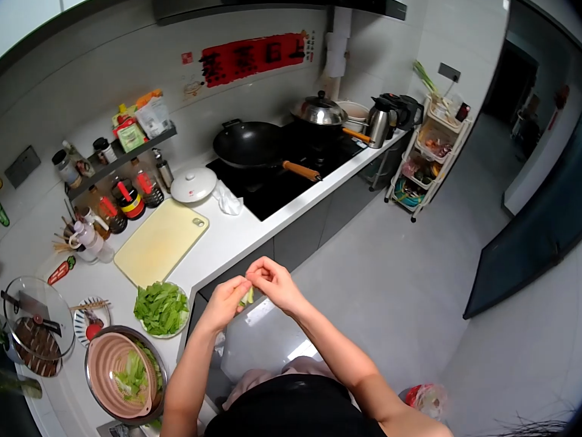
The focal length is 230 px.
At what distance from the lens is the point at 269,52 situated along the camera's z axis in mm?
923

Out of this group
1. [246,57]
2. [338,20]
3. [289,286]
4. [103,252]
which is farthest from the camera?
[338,20]

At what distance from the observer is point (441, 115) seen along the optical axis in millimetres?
1248

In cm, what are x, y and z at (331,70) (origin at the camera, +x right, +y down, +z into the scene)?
(25.0, -87.9, 117.9)

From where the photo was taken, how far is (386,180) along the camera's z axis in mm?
1972

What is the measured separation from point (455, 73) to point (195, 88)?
1.72 meters

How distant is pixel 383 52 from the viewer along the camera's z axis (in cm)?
106.8

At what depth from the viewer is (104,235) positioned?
80.0 cm

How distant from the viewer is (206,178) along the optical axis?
0.90 metres

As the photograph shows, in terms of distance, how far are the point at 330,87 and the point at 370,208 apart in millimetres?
1057

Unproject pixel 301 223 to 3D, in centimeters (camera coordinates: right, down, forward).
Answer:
(4.7, 2.4, 110.1)

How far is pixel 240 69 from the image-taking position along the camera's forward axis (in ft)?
2.91

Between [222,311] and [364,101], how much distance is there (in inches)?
59.71

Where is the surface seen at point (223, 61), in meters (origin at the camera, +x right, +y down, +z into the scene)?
(-0.278, -0.662, 0.794)

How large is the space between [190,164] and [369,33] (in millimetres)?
1279

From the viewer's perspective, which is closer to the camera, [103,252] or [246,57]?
[103,252]

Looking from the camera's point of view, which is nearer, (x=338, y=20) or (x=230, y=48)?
(x=230, y=48)

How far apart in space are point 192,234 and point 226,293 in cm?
50.6

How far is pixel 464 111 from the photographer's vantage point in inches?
47.91

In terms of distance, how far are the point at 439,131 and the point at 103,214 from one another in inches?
84.61

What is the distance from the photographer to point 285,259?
1.29 meters

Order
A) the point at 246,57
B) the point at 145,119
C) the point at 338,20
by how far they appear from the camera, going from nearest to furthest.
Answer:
the point at 145,119, the point at 246,57, the point at 338,20
